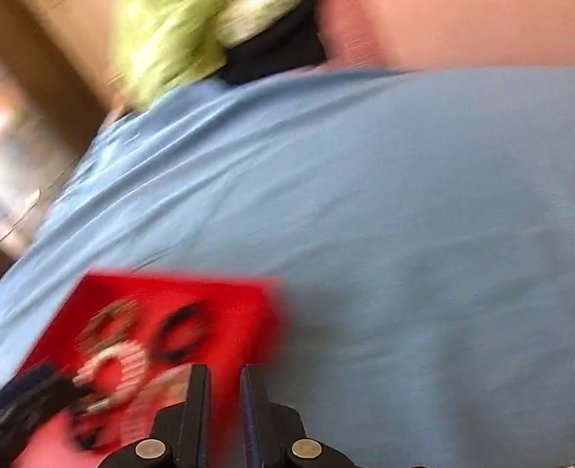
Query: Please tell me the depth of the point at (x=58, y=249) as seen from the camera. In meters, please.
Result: 0.487
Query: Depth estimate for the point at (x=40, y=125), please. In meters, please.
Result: 0.942
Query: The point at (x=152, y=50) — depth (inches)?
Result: 25.9
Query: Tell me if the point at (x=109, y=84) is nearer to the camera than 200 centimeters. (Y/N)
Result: Y.
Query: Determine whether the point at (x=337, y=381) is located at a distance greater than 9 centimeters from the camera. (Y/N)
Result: Y.
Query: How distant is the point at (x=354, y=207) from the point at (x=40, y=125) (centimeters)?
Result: 105.8
